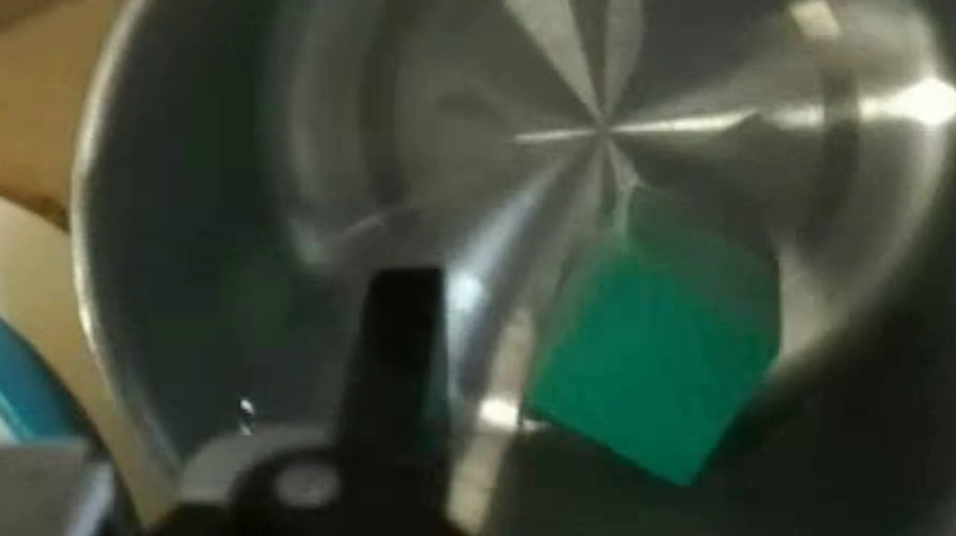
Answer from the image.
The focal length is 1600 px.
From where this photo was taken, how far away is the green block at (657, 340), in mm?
235 millimetres
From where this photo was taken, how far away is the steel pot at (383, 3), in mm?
245 millimetres
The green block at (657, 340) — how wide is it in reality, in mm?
31 millimetres
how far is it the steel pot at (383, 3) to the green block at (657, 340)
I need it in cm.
6.6 centimetres
